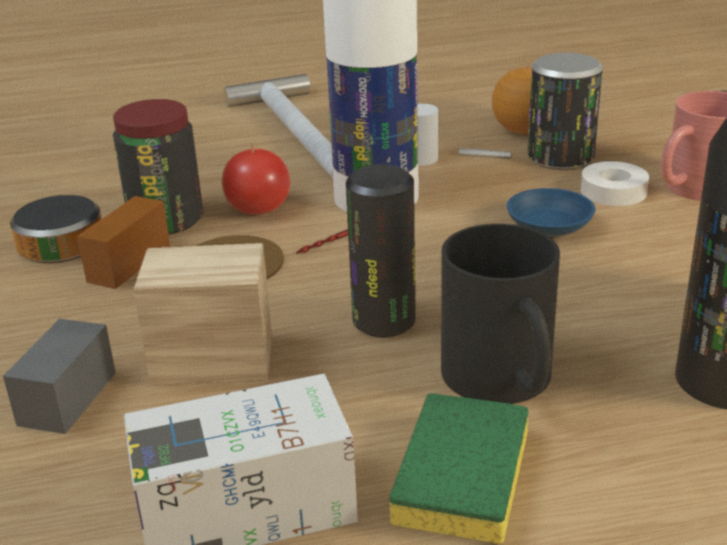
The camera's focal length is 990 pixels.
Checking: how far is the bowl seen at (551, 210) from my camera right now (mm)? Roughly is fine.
981 mm
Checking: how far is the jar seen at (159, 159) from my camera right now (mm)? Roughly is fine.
930 mm
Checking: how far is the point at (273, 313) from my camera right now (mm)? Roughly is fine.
844 mm
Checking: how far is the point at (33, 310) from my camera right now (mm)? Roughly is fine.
863 mm
